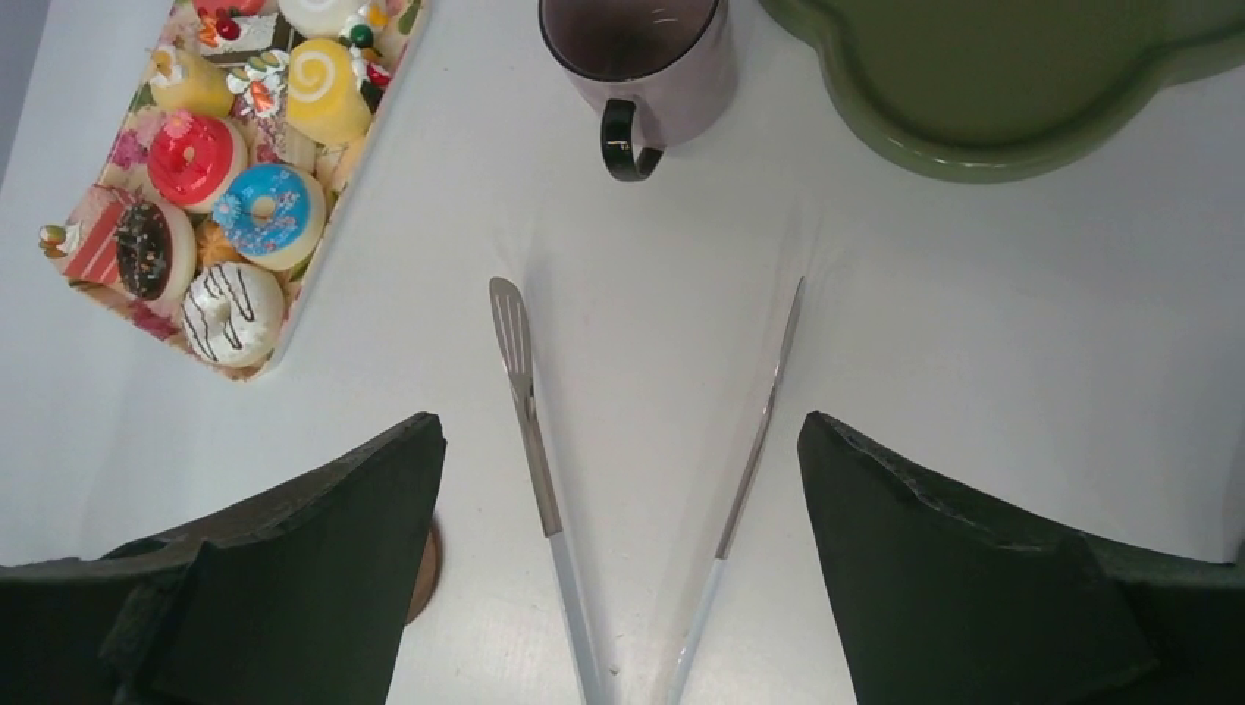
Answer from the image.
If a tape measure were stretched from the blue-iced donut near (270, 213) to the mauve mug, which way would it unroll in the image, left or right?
Right

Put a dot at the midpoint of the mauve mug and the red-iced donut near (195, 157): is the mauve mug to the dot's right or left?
Right

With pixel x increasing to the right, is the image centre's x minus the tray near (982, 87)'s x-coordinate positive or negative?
Negative

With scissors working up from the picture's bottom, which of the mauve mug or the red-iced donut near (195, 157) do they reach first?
The red-iced donut

